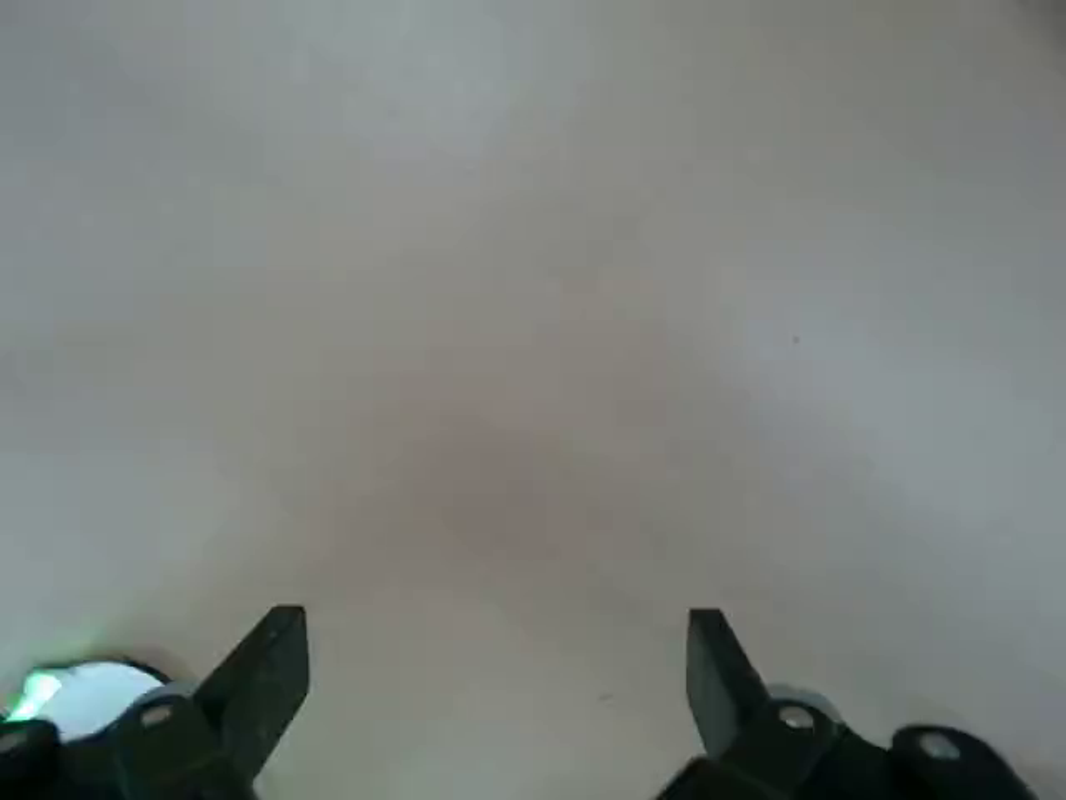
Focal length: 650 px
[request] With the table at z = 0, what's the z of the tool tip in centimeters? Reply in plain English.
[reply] The tool tip's height over the table is 40.5 cm.
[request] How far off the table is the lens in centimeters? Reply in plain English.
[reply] The camera is 54.0 cm above the table.
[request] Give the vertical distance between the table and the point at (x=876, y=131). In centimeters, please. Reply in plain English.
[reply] The point at (x=876, y=131) is 0.0 cm above the table.
